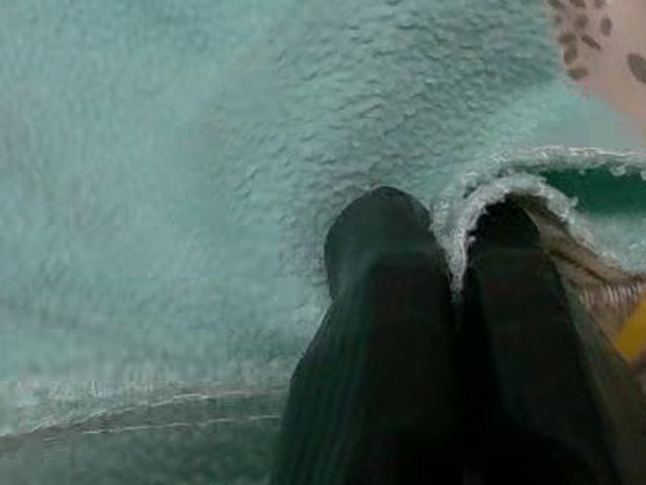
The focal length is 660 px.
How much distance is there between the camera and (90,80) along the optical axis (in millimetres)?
102

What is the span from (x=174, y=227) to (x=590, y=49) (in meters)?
0.080

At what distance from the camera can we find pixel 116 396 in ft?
0.290

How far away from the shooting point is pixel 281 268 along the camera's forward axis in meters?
0.093

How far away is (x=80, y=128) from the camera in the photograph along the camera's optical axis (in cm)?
9.9

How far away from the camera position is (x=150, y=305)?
0.093 m

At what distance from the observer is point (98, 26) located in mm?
104

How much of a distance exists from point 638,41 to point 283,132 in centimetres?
7.7

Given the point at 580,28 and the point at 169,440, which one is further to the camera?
the point at 580,28

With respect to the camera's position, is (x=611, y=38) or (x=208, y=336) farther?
(x=611, y=38)

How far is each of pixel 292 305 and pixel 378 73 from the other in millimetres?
35

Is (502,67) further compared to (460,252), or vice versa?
(502,67)

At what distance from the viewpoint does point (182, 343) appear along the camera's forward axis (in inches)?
3.57

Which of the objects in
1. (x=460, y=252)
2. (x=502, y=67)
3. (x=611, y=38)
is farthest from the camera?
(x=611, y=38)

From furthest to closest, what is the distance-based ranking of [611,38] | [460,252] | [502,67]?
[611,38], [502,67], [460,252]

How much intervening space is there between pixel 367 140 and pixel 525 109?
0.026 meters

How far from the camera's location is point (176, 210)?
0.324 ft

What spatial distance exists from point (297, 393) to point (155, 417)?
31mm

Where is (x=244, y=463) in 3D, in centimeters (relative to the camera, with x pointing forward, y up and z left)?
(8.8, -2.8, 1.0)

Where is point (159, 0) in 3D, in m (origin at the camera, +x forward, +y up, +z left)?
(0.105, 0.039, 0.026)

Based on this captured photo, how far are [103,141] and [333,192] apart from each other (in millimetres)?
35

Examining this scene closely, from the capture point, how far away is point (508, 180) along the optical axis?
8.4 centimetres

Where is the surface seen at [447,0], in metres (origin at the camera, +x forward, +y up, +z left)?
(0.092, 0.035, -0.018)
